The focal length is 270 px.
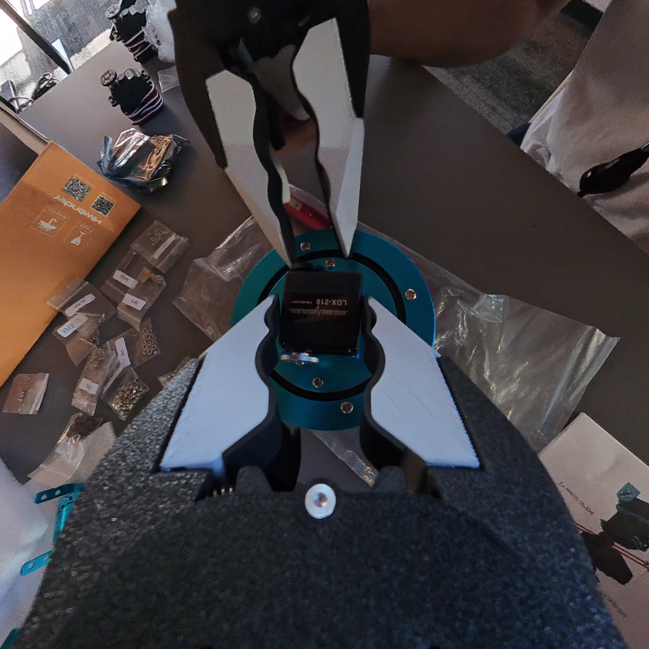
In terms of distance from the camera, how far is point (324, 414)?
14.7 cm

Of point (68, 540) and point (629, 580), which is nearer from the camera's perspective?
point (68, 540)

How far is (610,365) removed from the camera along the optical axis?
188 mm

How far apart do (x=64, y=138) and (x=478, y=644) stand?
57.6 centimetres

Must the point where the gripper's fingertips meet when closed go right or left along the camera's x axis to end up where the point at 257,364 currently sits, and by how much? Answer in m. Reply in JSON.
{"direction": "left", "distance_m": 0.022}

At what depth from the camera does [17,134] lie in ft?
0.896

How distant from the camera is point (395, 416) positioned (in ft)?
0.238

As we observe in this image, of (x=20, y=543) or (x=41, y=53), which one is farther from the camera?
(x=41, y=53)

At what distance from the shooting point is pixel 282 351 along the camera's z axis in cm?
15.4

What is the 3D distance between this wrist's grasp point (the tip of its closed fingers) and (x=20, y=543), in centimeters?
33.0

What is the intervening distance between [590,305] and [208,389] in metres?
0.258

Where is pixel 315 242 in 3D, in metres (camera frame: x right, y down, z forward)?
(-0.006, -0.051, 0.170)

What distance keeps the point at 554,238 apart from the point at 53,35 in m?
3.282

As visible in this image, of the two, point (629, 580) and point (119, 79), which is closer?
point (629, 580)

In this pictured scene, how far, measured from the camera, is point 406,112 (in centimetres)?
26.7

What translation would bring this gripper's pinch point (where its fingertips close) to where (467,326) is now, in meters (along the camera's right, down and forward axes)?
(0.111, 0.016, 0.058)

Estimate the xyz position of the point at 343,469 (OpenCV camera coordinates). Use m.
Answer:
(0.015, 0.110, 0.208)

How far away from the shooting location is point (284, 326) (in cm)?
13.7

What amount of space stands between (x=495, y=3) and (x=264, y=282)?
0.286m

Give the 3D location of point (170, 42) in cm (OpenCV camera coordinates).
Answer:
(-18.6, -34.2, 33.0)

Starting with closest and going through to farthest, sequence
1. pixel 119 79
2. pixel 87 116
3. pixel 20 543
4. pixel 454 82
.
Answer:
1. pixel 20 543
2. pixel 119 79
3. pixel 87 116
4. pixel 454 82

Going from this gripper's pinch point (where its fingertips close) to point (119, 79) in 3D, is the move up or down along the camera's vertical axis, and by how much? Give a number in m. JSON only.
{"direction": "up", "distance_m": 0.258}

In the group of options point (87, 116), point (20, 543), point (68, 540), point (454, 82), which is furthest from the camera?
point (454, 82)

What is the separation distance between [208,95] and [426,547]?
0.193m

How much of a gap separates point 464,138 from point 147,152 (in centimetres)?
33.1

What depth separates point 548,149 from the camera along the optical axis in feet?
0.904

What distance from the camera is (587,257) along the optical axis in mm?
205
